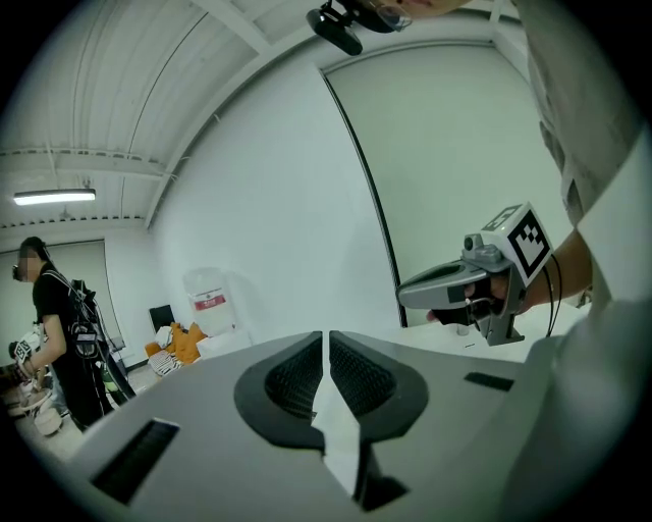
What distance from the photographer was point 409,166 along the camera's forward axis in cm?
67.3

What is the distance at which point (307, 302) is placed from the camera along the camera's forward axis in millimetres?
809

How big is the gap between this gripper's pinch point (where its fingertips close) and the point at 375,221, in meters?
0.597

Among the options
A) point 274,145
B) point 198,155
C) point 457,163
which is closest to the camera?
point 457,163

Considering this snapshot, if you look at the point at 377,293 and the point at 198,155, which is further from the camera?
the point at 198,155

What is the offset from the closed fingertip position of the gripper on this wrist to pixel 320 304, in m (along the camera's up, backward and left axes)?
(-0.175, -0.667, 0.039)

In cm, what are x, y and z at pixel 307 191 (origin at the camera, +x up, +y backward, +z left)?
(35.2, -74.3, 9.8)

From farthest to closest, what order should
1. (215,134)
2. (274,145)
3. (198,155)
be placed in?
(198,155) → (215,134) → (274,145)

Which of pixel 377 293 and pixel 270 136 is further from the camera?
pixel 270 136

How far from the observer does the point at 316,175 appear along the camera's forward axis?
71.5 cm

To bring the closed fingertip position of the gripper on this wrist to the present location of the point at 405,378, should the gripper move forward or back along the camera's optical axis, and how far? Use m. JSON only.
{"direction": "back", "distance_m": 0.063}

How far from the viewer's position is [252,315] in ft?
3.315

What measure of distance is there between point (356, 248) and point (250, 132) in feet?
3.761

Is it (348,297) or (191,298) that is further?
(191,298)

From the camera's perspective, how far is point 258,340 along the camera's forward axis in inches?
40.27

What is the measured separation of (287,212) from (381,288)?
23.97 inches

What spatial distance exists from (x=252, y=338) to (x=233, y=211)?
967 mm

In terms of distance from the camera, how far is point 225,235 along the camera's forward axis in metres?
1.043

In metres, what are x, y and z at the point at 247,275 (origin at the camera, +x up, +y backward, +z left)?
(-0.107, -0.981, 0.541)

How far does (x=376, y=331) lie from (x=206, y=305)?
1.023 metres

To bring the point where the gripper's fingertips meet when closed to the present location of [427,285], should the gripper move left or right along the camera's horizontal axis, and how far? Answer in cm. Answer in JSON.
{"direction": "right", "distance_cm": 10.0}

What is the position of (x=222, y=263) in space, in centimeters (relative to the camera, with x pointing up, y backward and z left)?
(-2.7, -109.1, 82.5)

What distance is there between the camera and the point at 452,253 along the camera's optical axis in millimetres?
642

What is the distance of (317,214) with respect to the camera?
2.408 feet

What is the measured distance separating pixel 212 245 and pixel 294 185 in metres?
0.923

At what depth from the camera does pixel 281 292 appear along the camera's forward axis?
872mm

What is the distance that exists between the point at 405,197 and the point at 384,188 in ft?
0.394
